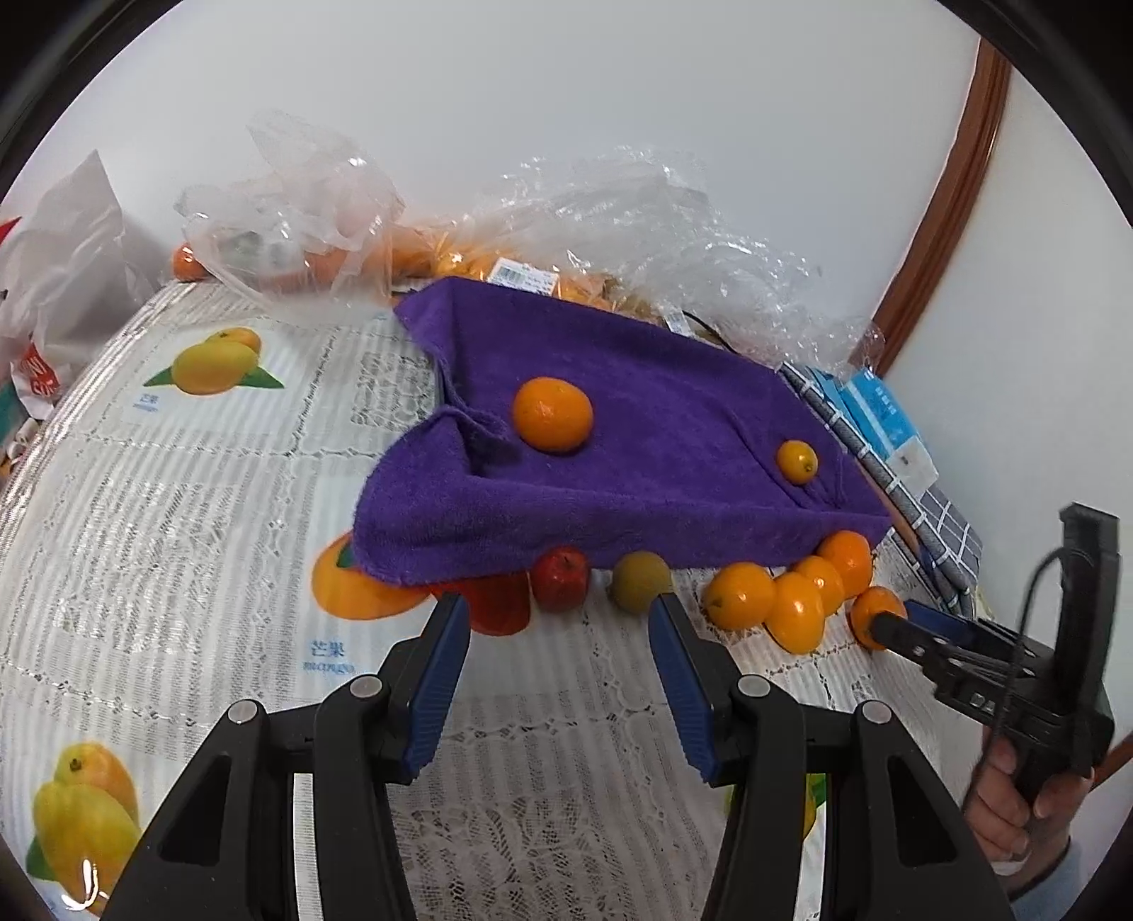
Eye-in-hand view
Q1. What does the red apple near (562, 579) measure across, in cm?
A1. 2.3

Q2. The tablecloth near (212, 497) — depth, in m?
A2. 0.135

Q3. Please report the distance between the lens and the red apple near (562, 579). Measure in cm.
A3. 15.3

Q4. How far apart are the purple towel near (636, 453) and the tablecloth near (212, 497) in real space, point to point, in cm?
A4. 21.9

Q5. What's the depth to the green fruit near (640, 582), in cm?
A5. 16.6

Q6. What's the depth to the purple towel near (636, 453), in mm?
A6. 250

